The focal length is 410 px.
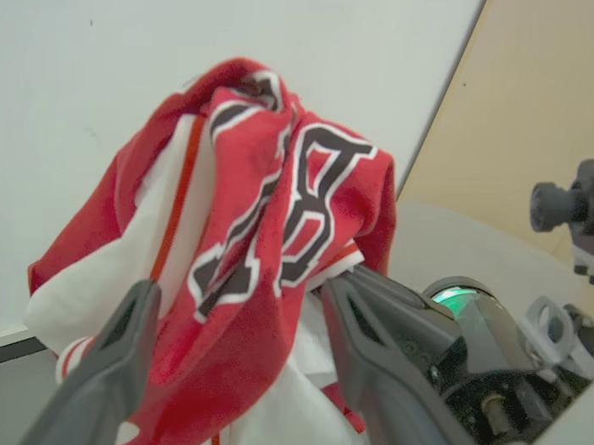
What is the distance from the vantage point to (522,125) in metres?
1.40

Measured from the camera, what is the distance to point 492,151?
1455mm

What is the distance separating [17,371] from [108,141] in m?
0.47

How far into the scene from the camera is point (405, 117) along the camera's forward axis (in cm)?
150.7

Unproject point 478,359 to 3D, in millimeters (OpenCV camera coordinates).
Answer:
(71, 54, 168)

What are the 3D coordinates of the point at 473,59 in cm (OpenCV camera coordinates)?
(56.1, -52.2, 145.4)

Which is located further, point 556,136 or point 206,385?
point 556,136

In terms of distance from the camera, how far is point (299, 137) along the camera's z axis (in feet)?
0.43

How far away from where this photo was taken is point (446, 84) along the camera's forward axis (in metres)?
1.66

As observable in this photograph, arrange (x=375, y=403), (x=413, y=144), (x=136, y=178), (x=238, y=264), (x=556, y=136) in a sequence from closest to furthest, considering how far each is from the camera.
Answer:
(x=375, y=403) → (x=238, y=264) → (x=136, y=178) → (x=556, y=136) → (x=413, y=144)

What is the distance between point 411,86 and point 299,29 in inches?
24.84

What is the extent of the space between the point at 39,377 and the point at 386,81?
120.0 cm

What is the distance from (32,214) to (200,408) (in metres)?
0.62

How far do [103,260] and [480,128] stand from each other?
59.74 inches

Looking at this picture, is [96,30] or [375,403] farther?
[96,30]

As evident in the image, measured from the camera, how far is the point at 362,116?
1.29 m

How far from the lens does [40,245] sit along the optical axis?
2.075ft

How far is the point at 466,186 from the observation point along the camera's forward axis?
1.51 metres

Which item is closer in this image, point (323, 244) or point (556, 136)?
point (323, 244)

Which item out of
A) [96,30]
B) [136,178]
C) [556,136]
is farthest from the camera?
[556,136]

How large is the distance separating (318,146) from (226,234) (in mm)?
46

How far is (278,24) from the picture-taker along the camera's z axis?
2.866ft

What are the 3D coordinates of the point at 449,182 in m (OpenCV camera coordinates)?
(0.525, -0.136, 1.542)
